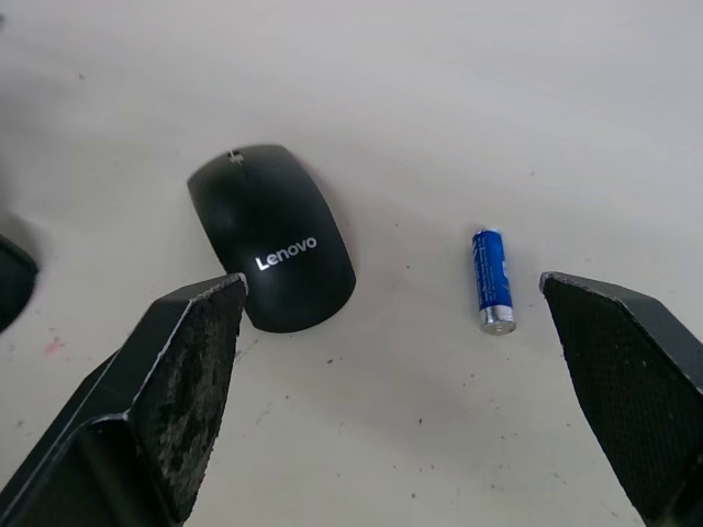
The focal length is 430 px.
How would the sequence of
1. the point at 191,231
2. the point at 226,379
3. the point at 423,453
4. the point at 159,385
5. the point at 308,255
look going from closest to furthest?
the point at 159,385 → the point at 226,379 → the point at 423,453 → the point at 308,255 → the point at 191,231

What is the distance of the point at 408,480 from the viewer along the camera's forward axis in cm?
14.9

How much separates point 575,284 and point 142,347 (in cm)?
8.0

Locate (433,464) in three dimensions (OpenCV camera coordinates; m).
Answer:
(0.029, 0.071, 0.150)

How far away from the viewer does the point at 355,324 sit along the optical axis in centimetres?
18.8

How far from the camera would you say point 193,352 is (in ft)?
0.231

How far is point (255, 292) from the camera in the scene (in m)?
0.180

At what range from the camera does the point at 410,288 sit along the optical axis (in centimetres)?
19.7

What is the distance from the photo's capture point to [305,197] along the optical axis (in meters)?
0.200

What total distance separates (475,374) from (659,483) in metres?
0.107

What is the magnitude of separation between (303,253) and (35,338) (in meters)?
0.125

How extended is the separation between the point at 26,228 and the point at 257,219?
131mm

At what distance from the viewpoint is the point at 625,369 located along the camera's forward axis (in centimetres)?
7.0

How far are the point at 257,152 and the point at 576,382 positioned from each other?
188 mm

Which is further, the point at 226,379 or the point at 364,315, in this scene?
the point at 364,315

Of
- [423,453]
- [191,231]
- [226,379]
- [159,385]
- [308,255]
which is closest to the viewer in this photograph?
[159,385]

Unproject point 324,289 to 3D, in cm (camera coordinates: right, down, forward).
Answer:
(-1.1, 1.2, 18.3)

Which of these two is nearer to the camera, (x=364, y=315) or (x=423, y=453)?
(x=423, y=453)

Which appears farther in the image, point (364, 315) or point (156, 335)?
point (364, 315)

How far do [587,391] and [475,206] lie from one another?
0.148 m

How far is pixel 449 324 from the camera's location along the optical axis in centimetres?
18.5

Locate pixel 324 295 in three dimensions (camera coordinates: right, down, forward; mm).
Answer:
(-11, 15, 184)

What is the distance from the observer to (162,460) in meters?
0.061
